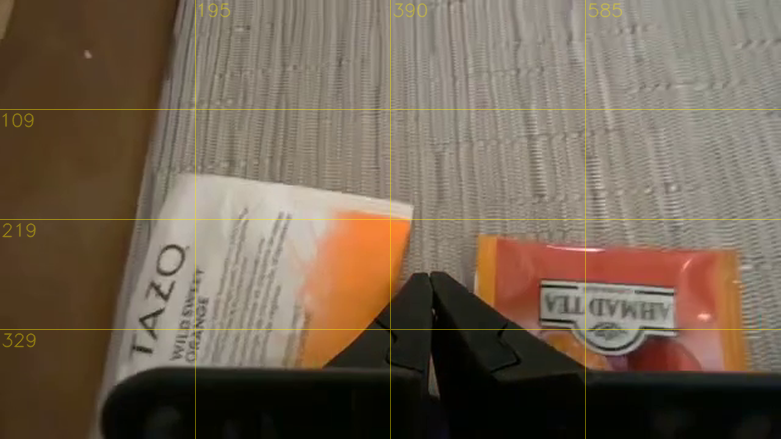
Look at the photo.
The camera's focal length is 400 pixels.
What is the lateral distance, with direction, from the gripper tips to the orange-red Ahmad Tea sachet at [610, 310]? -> 49 mm to the right
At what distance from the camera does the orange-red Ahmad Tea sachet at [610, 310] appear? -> About 107 mm
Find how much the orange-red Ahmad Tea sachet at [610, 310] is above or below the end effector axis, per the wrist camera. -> 4 mm down
